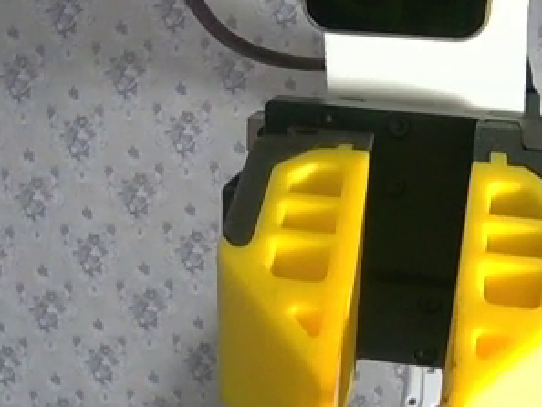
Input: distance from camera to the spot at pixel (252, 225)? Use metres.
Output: About 0.139 m
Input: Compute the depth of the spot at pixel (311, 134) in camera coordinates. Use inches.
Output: About 6.8 in
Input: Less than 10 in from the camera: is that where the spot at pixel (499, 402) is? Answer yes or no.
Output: Yes
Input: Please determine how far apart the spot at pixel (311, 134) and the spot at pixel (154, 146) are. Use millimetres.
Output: About 637 mm
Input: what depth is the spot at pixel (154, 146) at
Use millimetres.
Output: About 793 mm
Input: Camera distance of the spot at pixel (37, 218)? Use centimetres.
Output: About 82.3 cm
